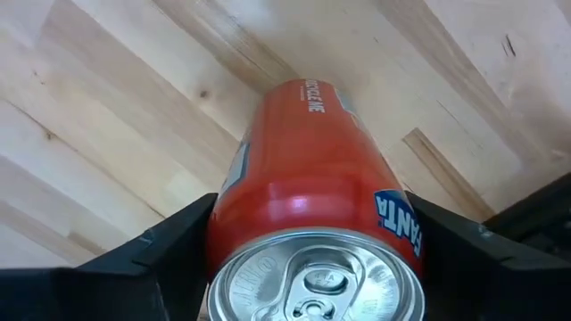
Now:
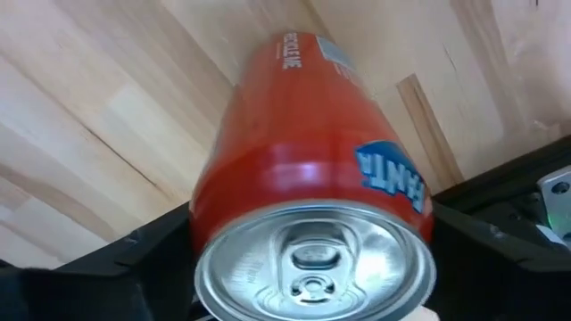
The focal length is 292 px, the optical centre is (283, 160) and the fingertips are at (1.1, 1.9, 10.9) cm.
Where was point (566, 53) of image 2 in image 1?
[561, 88]
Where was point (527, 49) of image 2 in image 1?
[519, 90]
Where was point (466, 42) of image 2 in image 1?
[458, 95]
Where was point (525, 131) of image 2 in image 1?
[545, 161]
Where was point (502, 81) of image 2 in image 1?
[504, 121]
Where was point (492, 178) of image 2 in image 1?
[526, 208]
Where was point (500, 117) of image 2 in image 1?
[513, 151]
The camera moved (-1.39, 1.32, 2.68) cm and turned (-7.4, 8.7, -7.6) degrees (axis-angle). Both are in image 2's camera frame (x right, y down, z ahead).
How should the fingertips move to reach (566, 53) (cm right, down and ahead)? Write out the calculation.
Match in image 1: (561, 88)
Lens distortion: small
Without the rotation = (561, 88) rotated by (7.4, -8.7, 7.6) degrees = (502, 90)
Shift in x = 502 − 566 = -64 px
Pixels from centre = 502 − 283 = 219 px
Depth = (focal length × move right − pixels from centre × move ahead) / shift = (292 × (-1.39) − 219 × 2.68) / (-64) = (-405.88 − 586.92) / (-64) = -992.8 / (-64) = 15.5 cm
Right of the camera ≈ 15.3 cm
Down from the camera ≈ -5.7 cm
From the fingertips = (right, down, depth) − fingertips = (15.3, -5.7, 15.5) − (1.1, 1.9, 10.9) = (14.2, -7.6, 4.6) cm
Would the fingertips close on that exact spot? no
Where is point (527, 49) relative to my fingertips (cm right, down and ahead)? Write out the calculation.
Match in image 1: (519, 90)
Lens distortion: small
Without the rotation = (519, 90) rotated by (7.4, -8.7, 7.6) degrees = (468, 86)
Shift in x = 468 − 527 = -59 px
Pixels from centre = 468 − 283 = 185 px
Depth = (focal length × move right − pixels from centre × move ahead) / shift = (292 × (-1.39) − 185 × 2.68) / (-59) = (-405.88 − 495.8) / (-59) = -901.68 / (-59) = 15.3 cm
Right of the camera ≈ 13.0 cm
Down from the camera ≈ -5.9 cm
From the fingertips = (right, down, depth) − fingertips = (13.0, -5.9, 15.3) − (1.1, 1.9, 10.9) = (11.9, -7.8, 4.4) cm
Would the fingertips close on that exact spot? no
